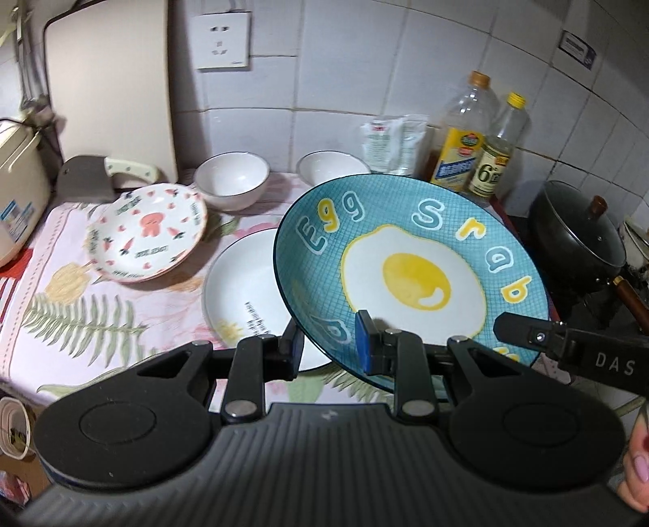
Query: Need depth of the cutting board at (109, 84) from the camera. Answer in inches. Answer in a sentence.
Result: The cutting board at (109, 84) appears at a camera distance of 13 in.
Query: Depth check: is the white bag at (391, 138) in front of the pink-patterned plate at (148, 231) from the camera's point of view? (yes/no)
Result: No
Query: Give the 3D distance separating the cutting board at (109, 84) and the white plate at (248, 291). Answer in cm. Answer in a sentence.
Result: The direct distance between the cutting board at (109, 84) and the white plate at (248, 291) works out to 40 cm.
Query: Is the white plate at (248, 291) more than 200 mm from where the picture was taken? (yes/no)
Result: Yes
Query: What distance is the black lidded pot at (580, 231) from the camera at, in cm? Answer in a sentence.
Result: The black lidded pot at (580, 231) sits 40 cm from the camera.
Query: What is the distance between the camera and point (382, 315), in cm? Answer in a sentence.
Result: The depth of point (382, 315) is 18 cm.
